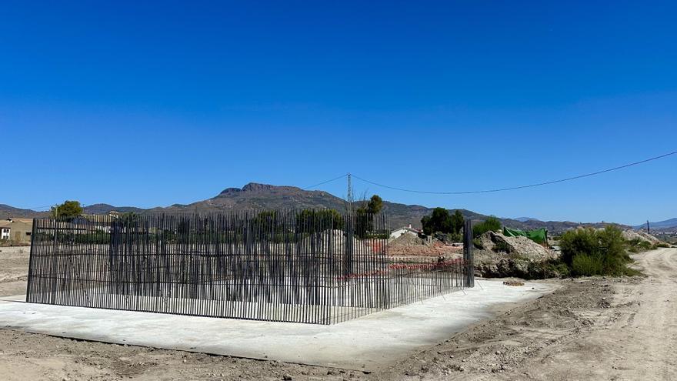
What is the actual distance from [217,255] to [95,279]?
3.80m

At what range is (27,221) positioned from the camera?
71812 mm

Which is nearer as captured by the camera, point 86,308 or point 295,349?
point 295,349

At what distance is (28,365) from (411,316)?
7.29 meters

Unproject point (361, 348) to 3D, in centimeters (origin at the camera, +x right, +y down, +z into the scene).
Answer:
(35, 245, 775)

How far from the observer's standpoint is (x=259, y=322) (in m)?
10.1

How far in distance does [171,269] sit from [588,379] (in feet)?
29.5

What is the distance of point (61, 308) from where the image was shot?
1223 centimetres

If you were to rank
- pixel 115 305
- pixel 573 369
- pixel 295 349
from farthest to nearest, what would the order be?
1. pixel 115 305
2. pixel 295 349
3. pixel 573 369

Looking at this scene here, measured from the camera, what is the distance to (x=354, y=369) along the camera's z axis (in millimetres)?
6551

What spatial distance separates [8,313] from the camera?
37.0 feet

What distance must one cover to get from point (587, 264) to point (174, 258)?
1690 cm

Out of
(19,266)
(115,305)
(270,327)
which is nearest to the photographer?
(270,327)

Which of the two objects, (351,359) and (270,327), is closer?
(351,359)

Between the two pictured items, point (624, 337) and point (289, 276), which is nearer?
point (624, 337)

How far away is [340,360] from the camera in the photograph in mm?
6961

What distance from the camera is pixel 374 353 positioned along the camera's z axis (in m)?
7.43

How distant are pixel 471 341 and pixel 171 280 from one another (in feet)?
22.9

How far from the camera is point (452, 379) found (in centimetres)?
611

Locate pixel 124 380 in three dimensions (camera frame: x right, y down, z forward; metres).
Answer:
(-2.62, 2.32, 6.10)

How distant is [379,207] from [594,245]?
39452 millimetres

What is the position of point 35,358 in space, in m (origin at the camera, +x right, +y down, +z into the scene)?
(-4.17, 2.31, 6.89)

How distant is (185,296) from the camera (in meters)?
11.6
